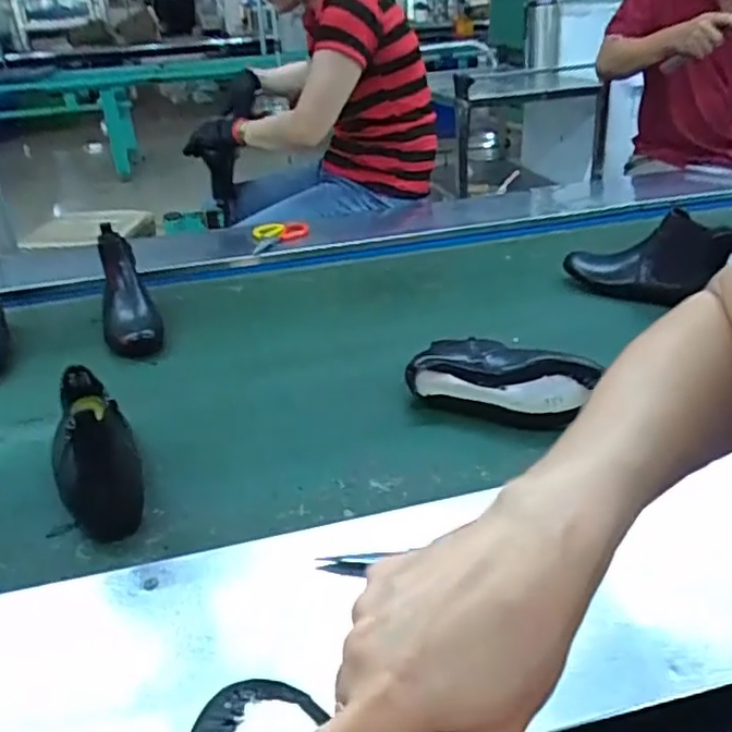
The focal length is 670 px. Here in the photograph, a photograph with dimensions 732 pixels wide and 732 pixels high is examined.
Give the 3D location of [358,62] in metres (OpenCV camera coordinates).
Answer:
(-0.014, -0.611, 1.353)

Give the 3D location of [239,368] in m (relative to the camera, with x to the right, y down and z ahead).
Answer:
(-0.185, 0.004, 0.981)

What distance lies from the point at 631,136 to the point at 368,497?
6.323 ft

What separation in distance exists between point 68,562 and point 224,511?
5.80 inches

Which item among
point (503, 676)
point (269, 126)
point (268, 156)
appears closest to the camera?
point (503, 676)

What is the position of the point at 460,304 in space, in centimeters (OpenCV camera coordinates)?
(15.5, -10.1, 110.7)

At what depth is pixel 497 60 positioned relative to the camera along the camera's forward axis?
99.54 inches

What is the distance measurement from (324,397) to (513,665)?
691mm

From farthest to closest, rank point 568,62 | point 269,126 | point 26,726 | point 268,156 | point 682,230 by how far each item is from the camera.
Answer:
point 568,62, point 268,156, point 269,126, point 682,230, point 26,726

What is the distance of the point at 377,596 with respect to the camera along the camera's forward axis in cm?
25.8

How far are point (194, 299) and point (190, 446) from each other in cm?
43.5

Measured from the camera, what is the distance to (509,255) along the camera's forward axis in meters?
1.308

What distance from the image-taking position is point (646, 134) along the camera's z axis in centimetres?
207.9

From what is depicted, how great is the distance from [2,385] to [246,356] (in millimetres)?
335

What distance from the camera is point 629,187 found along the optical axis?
1625 millimetres

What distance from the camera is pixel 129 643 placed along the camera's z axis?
19.95 inches

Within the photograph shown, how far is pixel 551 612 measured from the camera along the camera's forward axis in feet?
0.766

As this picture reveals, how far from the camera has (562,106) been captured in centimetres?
211.7

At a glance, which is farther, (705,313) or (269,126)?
(269,126)

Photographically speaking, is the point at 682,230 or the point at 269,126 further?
the point at 269,126

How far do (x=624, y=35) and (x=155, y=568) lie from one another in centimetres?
184.1

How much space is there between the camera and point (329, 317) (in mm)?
1102

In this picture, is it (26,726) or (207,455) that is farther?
(207,455)
